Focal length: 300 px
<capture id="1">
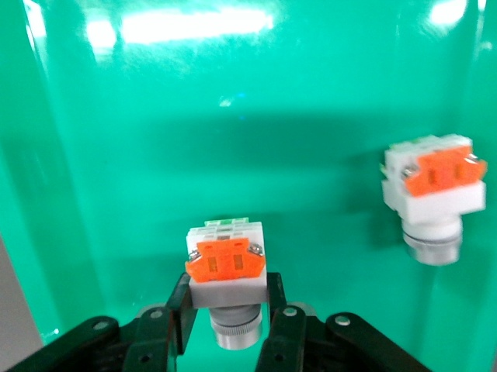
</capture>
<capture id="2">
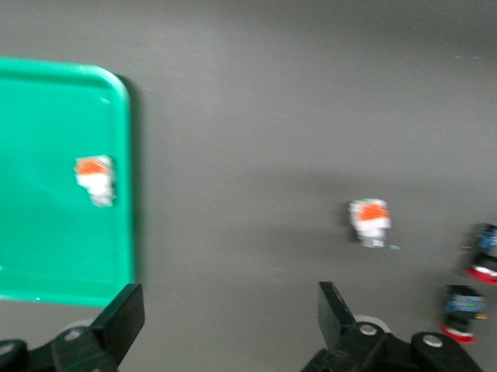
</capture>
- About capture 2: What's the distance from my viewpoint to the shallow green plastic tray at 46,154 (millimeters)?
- Estimated at 412mm.
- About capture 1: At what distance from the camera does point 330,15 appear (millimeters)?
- It's 142mm away.
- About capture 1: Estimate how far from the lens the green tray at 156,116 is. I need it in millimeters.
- It's about 158mm away.
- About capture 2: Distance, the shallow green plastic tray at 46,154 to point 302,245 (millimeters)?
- The distance is about 380mm.
